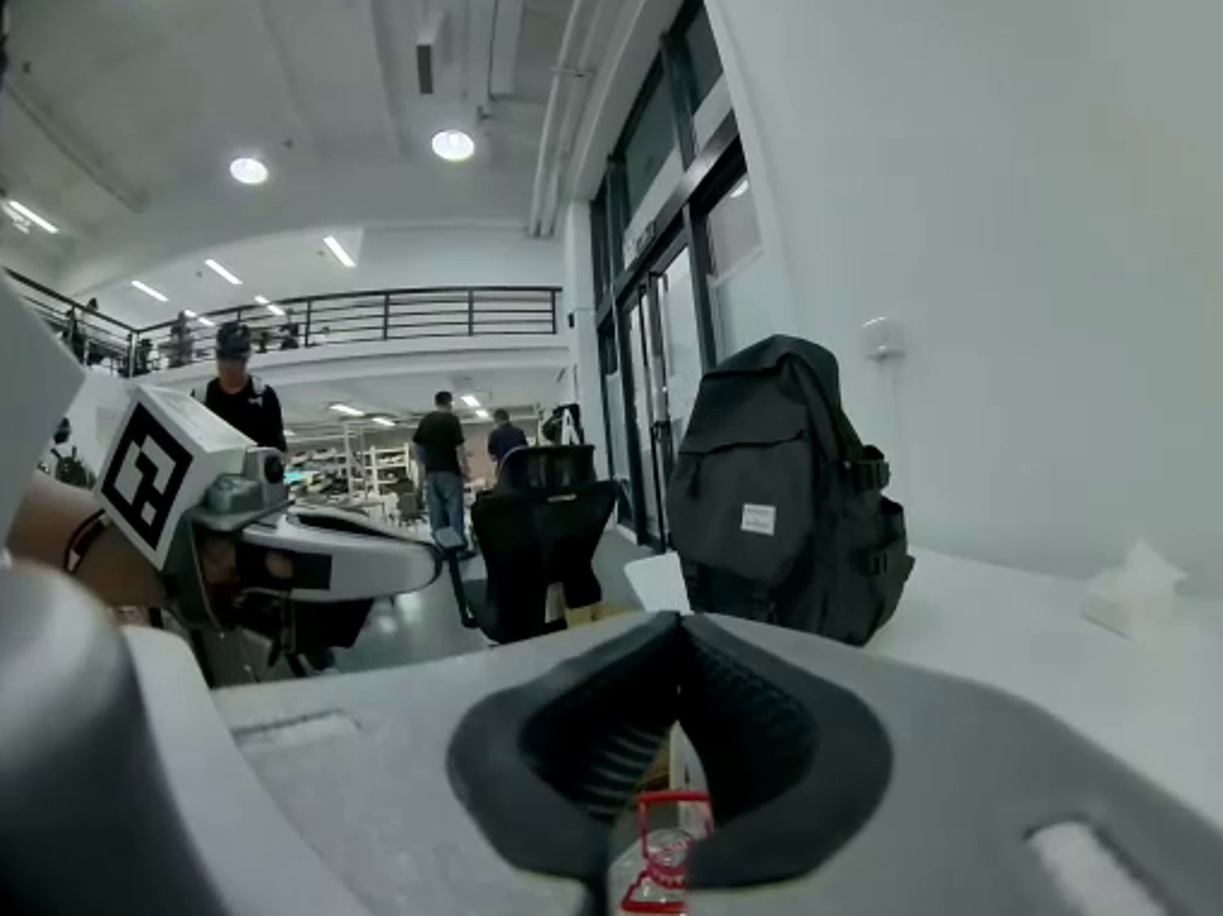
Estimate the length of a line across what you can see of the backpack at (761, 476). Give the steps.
Actual size ~ 30.6 cm
Endpoints: (676, 457), (901, 509)
Apparent size = sqrt((901 - 676)**2 + (509 - 457)**2) = 231 px
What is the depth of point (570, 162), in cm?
398.4
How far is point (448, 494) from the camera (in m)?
3.383
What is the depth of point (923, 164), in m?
0.624
